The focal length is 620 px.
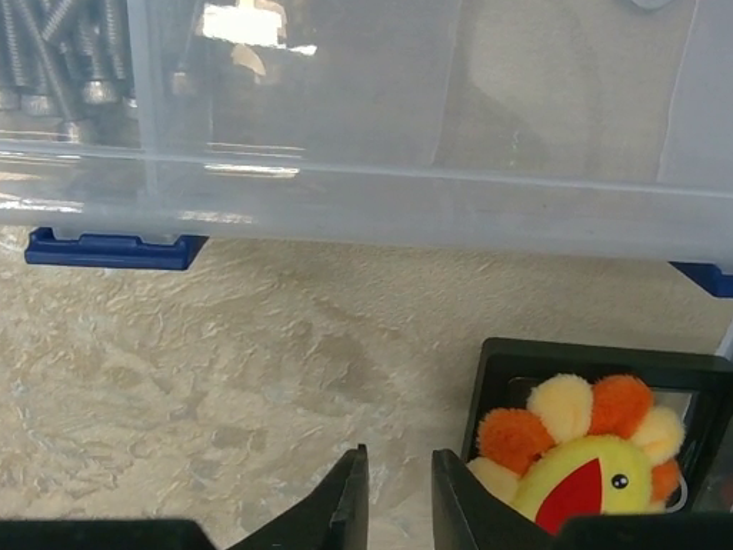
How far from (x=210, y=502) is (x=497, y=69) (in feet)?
0.46

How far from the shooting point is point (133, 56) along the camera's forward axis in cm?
11.8

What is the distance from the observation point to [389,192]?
0.10 metres

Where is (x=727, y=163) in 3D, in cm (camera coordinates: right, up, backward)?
(5.9, 1.8, -9.8)

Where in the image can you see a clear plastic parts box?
[406, 79]

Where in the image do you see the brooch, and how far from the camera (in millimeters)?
(575, 459), 144 millimeters

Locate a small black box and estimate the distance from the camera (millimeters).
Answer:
(595, 357), 155 millimeters

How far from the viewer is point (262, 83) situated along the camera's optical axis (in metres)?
0.13

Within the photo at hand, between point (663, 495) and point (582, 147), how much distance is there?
0.297 ft

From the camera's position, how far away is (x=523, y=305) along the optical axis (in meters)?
0.15

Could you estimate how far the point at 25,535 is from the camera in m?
0.03

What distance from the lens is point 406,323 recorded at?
157 millimetres

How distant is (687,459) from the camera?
0.16 metres

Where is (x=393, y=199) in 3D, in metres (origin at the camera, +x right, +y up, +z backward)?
(0.004, 0.012, -0.100)

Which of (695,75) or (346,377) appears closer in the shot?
(695,75)

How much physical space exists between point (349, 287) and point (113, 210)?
2.56 inches

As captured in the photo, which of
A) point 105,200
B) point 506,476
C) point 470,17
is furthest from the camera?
point 506,476

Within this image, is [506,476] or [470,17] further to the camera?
[506,476]

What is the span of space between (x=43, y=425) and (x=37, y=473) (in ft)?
0.06

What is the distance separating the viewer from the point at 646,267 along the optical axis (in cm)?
15.1
